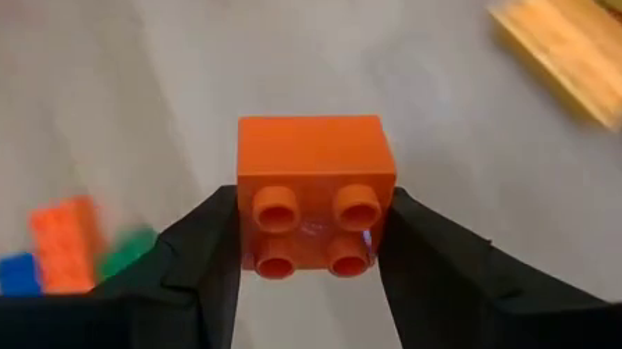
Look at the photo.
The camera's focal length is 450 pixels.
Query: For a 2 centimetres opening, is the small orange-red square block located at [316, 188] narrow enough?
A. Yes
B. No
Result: B. No
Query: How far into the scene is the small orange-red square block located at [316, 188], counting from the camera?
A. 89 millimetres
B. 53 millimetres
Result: A. 89 millimetres
